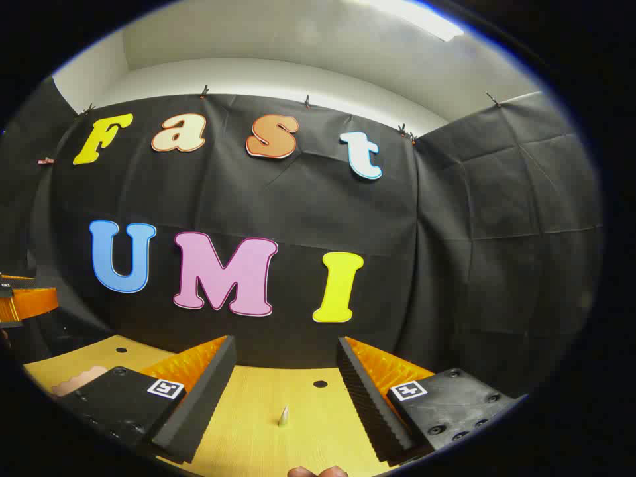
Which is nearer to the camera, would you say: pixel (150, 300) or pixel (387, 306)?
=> pixel (150, 300)
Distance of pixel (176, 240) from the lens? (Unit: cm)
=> 59.6
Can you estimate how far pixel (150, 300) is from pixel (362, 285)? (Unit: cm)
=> 82.0
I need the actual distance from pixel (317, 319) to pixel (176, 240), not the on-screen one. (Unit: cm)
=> 60.6
